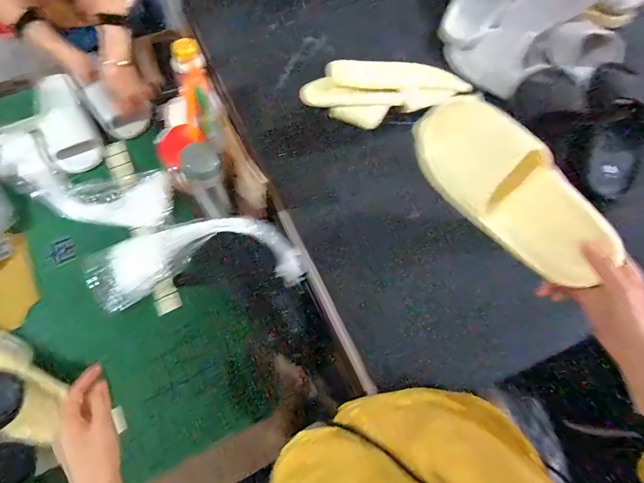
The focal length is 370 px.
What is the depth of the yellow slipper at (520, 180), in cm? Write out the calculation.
Opposite edges: (428, 110), (600, 283)
Physical size parallel to the image plane ≈ 28.5 cm
Size in pixels = √((600 − 428)² + (283 − 110)²) = 244 px
Depth = focal length × physical size ÷ size in pixels = 370 × 28.5 ÷ 244 = 43.2 cm
